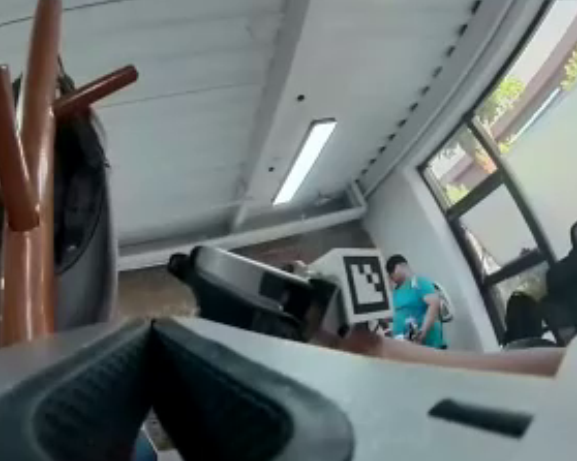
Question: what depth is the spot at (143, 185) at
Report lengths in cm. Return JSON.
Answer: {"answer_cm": 253.3}

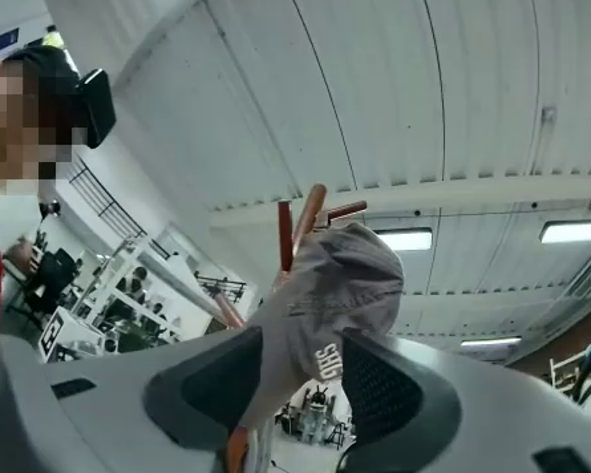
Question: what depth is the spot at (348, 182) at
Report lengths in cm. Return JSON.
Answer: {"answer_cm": 159.5}

